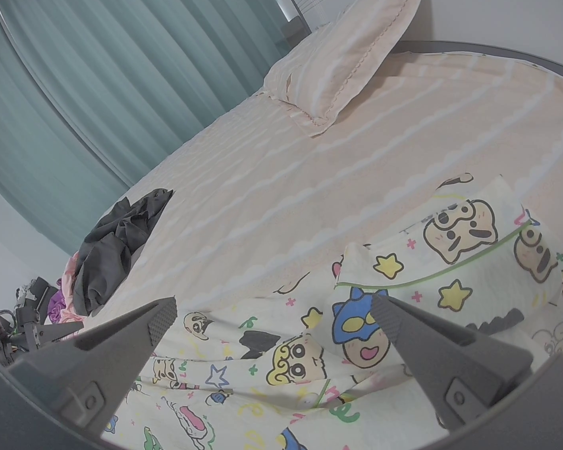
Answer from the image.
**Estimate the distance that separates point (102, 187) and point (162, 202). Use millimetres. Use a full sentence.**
The distance separating point (102, 187) and point (162, 202) is roughly 1446mm.

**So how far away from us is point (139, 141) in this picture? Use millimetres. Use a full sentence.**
The range from the camera to point (139, 141) is 1266mm.

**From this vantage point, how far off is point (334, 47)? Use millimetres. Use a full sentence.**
The depth of point (334, 47) is 320mm.

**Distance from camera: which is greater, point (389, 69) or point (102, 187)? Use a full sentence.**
Given point (389, 69) and point (102, 187), the farther one from the lens is point (102, 187).

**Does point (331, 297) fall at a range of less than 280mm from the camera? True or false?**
True.

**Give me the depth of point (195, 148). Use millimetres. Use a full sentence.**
The camera is separated from point (195, 148) by 842mm.

